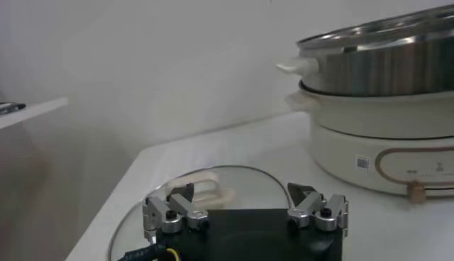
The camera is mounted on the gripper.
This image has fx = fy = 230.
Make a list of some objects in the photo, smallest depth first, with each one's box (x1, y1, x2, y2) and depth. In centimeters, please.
stainless steel steamer pot: [277, 5, 454, 97], 24.1 cm
white electric cooker: [277, 5, 454, 202], 27.4 cm
black object: [0, 102, 26, 115], 51.0 cm

